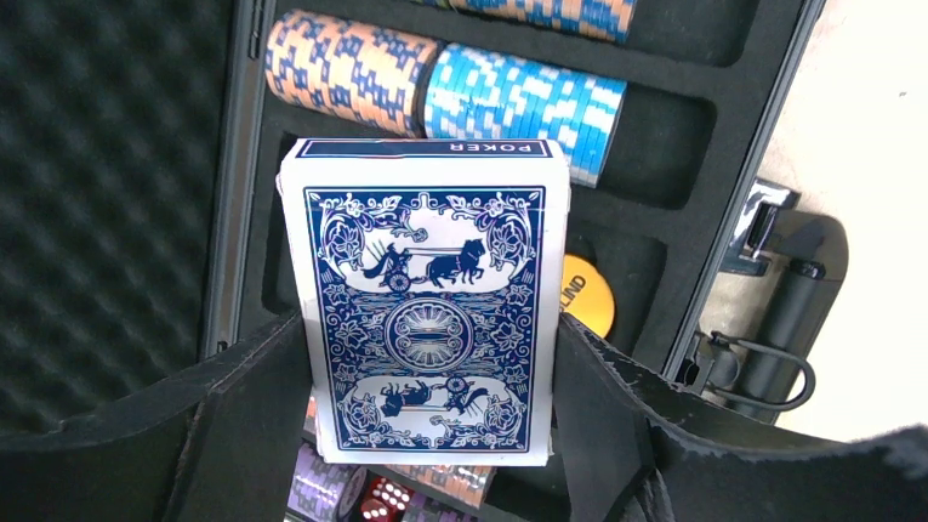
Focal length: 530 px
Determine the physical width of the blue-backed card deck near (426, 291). 6.4 cm
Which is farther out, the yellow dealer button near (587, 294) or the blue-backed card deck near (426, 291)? The yellow dealer button
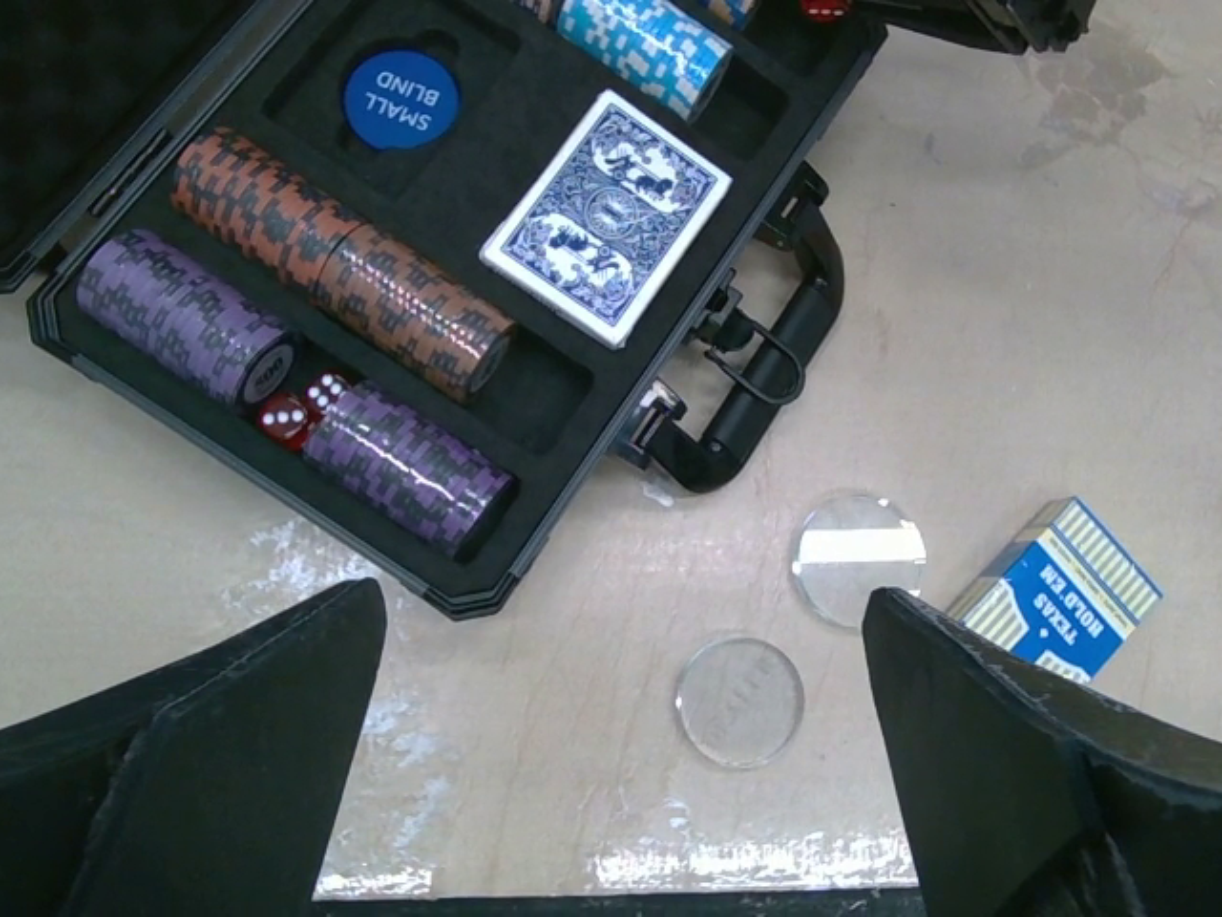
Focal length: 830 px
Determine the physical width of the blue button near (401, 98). 4.9 cm
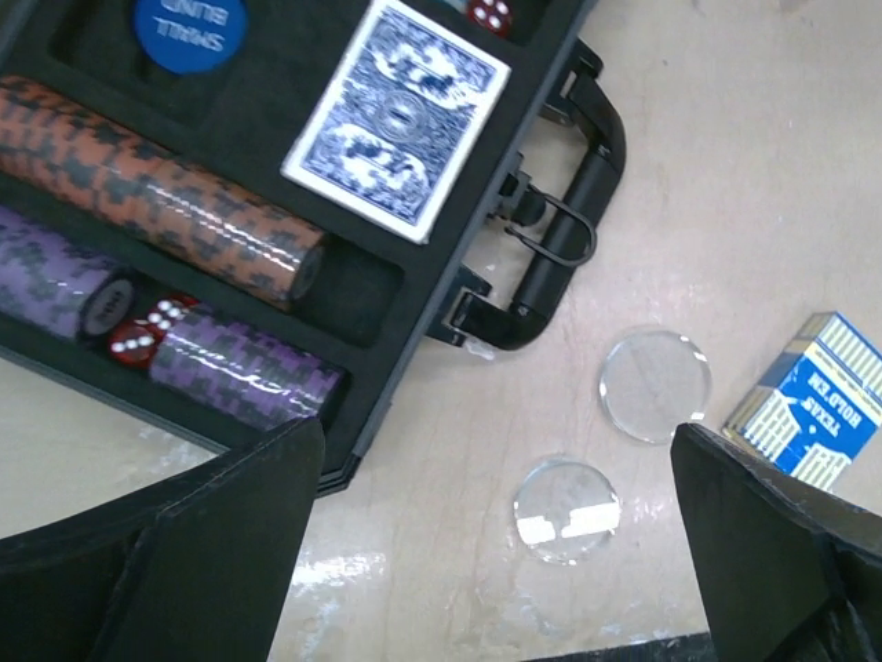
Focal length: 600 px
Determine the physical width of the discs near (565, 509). 5.8 cm
